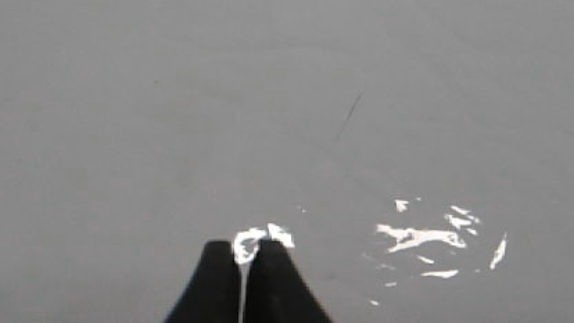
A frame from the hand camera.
[request] Could you tell me how far to the left or right the board at pixel column 76, row 68 is from the fingers? Use centimetres. Round it. Write numbers in words.
[reply] Left five centimetres
[request] How far is it from the fingertips to the short faint dark scratch at pixel column 350, row 112? Use centimetres. Round it. Write numbers in words.
[reply] Eleven centimetres
[request] In this picture, how far from the camera is the board at pixel column 76, row 68? Use centimetres. Round it. Write numbers in words.
[reply] Twenty-three centimetres
